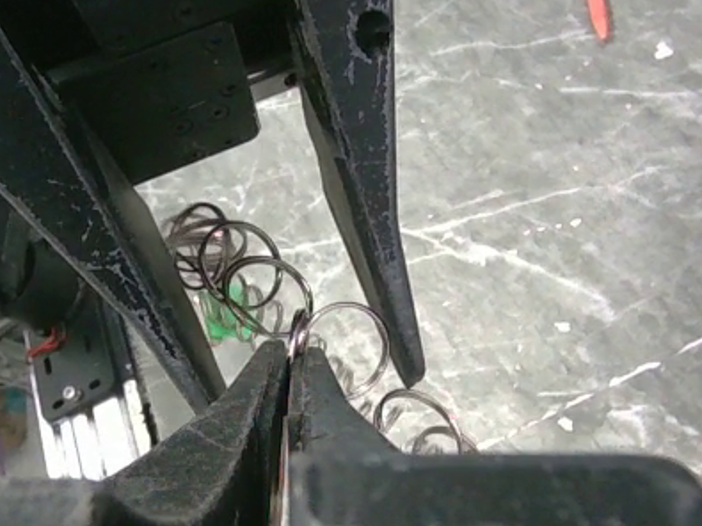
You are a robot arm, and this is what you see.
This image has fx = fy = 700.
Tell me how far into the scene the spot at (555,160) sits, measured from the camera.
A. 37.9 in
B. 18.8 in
B
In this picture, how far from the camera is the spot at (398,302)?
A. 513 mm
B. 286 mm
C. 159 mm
C
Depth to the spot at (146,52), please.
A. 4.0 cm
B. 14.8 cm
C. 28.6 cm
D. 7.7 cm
B
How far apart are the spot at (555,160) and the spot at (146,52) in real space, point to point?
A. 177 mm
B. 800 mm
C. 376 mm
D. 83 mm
C
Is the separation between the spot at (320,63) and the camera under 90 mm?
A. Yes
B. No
B
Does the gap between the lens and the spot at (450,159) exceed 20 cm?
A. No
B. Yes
B
